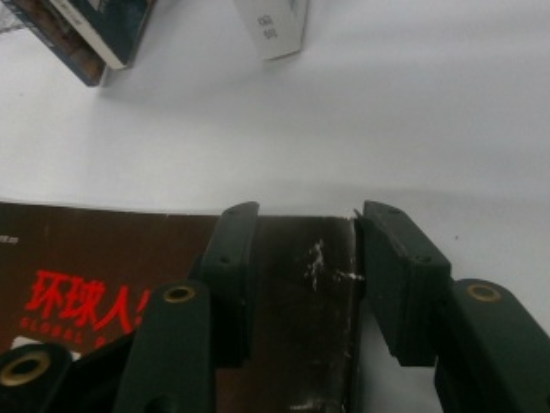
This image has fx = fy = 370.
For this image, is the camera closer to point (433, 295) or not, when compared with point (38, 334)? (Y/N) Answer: Y
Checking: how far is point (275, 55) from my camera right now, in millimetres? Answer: Close to 148 mm.
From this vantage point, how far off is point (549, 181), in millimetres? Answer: It's about 104 mm away.
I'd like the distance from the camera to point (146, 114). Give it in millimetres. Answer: Point (146, 114) sits about 172 mm away.
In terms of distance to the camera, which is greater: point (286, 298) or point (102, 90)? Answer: Looks like point (102, 90).
